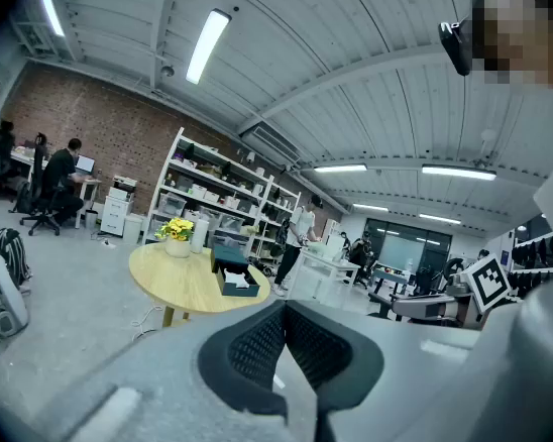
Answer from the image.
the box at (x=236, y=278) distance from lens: 0.6 meters
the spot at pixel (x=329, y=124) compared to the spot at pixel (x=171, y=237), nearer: the spot at pixel (x=171, y=237)
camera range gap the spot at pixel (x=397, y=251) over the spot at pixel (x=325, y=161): 0.8 meters
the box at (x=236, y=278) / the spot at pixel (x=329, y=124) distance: 2.9 meters
